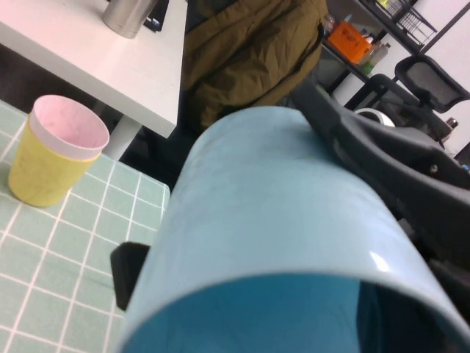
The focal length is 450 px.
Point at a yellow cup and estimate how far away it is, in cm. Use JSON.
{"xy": [53, 151], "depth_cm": 41.9}
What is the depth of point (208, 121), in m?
1.60
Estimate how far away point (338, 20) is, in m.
2.87
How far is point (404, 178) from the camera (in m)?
0.12
